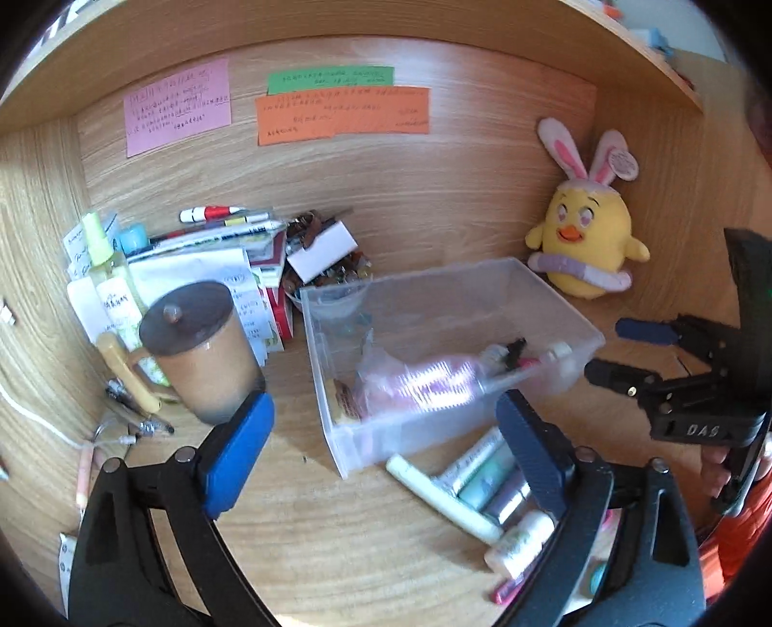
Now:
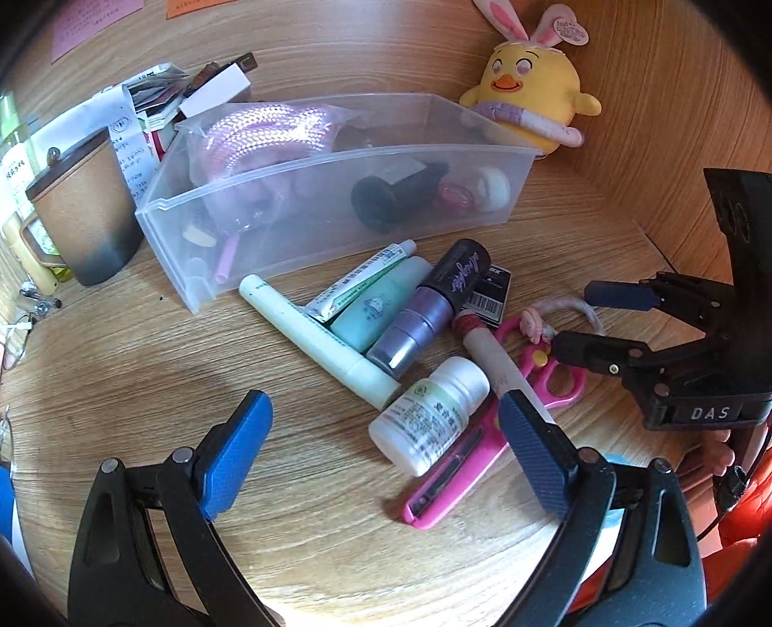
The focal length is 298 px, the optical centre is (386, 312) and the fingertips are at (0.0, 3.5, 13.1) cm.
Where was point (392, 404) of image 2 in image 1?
[499, 542]
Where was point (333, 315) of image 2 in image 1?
[460, 488]
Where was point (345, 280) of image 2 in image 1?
[465, 462]
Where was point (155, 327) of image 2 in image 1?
[306, 485]
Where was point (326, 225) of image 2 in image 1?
[446, 420]
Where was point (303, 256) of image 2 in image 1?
[428, 439]
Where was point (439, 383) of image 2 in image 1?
[527, 529]
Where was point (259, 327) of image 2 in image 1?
[402, 493]
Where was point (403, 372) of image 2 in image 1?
[506, 523]
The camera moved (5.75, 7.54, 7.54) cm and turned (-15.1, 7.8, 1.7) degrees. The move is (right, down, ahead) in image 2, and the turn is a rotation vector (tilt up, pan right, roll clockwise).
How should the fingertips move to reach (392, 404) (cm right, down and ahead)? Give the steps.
Match in image 1: (499, 542)
Lens distortion: too large to triangulate
Depth ≈ 11.0 cm
Right of the camera = (x − centre x) × depth ÷ focal length = (392 − 386) × 11.0 ÷ 298 = 0.2 cm
Down from the camera = (y − centre y) × depth ÷ focal length = (404 − 312) × 11.0 ÷ 298 = 3.4 cm
Offset = (right, down, depth) − fingertips = (0.2, 3.4, 11.0) − (0.0, 3.5, 13.1) = (0.2, -0.1, -2.1) cm
Is that point where the fingertips would close? yes
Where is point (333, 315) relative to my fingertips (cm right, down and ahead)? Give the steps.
Match in image 1: (460, 488)
Lens distortion: too large to triangulate
Depth ≈ 15.1 cm
Right of the camera = (x − centre x) × depth ÷ focal length = (333 − 386) × 15.1 ÷ 298 = -2.7 cm
Down from the camera = (y − centre y) × depth ÷ focal length = (315 − 312) × 15.1 ÷ 298 = 0.2 cm
Offset = (right, down, depth) − fingertips = (-2.7, 0.2, 15.1) − (0.0, 3.5, 13.1) = (-2.7, -3.3, 2.0) cm
Is that point where the fingertips would close? no
